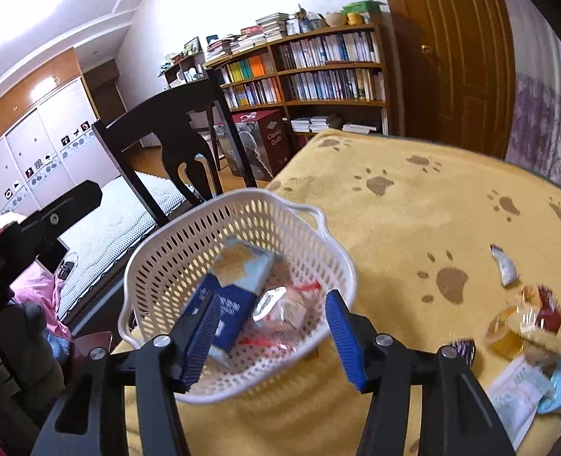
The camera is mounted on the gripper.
Prompt: Let me know how far beyond the surface at (x=258, y=194) the yellow cloth at (x=426, y=198) sits along the viewing direction. I need it in metres.
Response: 0.043

Prompt: Let me know how far beyond the surface at (x=286, y=336) the surface at (x=417, y=119) sits along the viewing direction. I need it in metres.
Response: 1.104

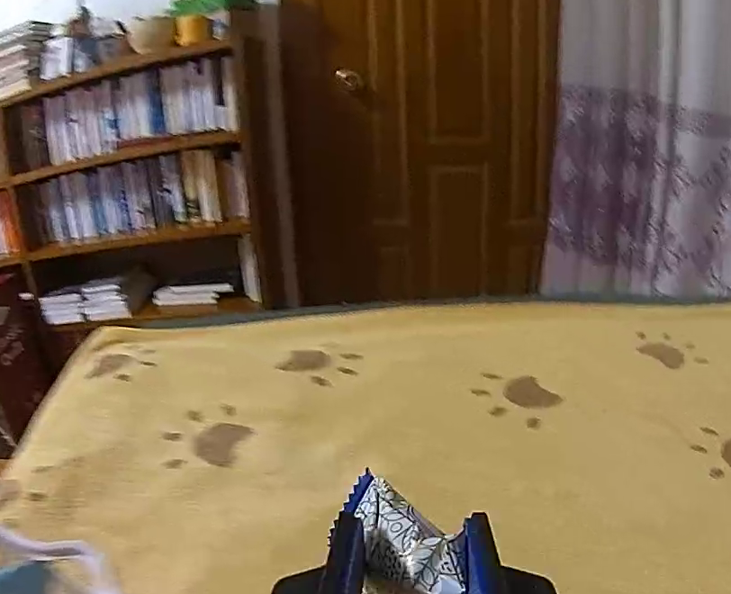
Prompt: Let me know how far beyond the surface at (x=129, y=28) the surface at (x=85, y=332) sits along the viewing direction. I need it in metres.
Response: 0.322

Prompt: Let me know how far beyond the surface at (x=410, y=549) the surface at (x=424, y=155) sits along the viewing direction. I need it in metres.
Response: 1.520

